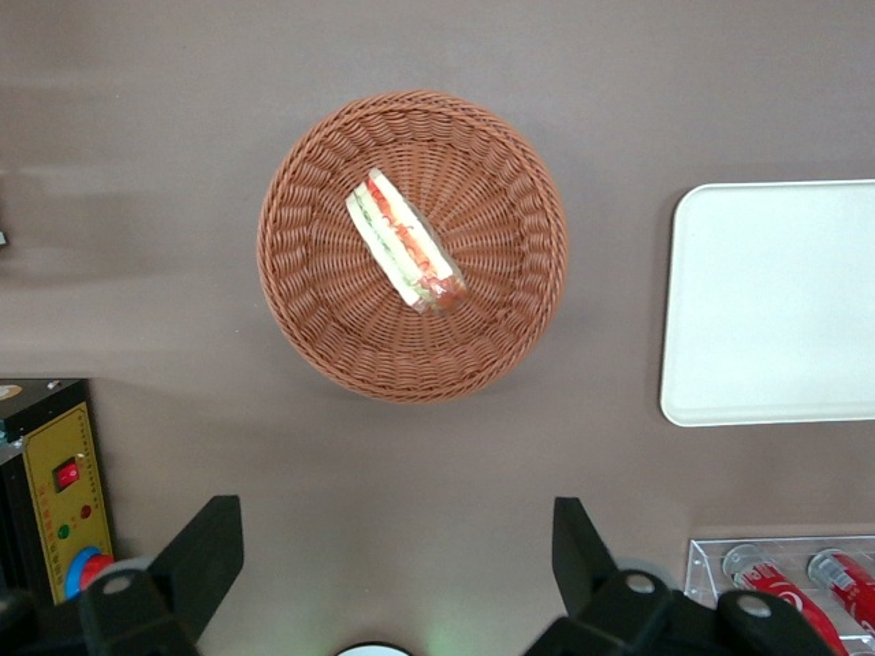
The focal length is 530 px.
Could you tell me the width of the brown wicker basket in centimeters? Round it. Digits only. 29
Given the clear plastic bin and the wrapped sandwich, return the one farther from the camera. clear plastic bin
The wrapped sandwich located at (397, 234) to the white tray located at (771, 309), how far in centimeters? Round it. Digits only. 42
